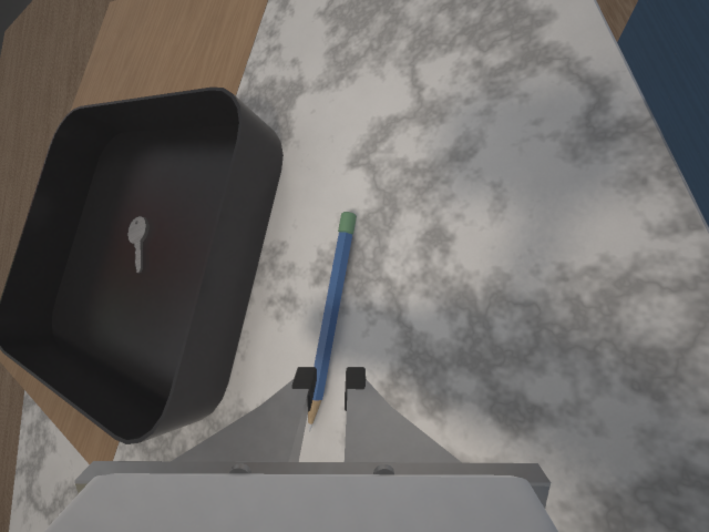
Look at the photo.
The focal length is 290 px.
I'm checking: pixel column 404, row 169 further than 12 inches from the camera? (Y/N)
N

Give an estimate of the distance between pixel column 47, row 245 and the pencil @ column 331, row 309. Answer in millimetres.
roughly 333 millimetres

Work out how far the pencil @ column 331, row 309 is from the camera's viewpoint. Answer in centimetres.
roughly 16.9 centimetres

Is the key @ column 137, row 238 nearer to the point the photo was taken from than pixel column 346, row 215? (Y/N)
N

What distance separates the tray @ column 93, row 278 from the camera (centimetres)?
roughly 28.6 centimetres

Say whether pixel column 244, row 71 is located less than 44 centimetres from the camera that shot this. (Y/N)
Y

